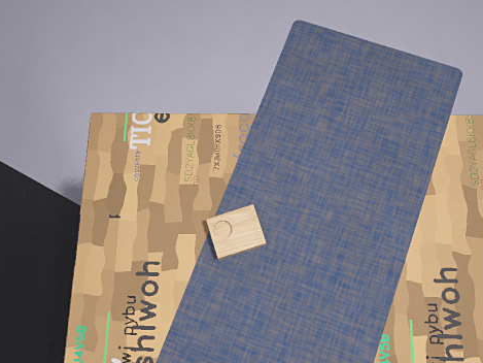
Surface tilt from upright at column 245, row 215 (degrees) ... 90
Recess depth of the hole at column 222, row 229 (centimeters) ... 0.6
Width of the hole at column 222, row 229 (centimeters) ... 2.4
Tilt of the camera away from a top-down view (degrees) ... 17
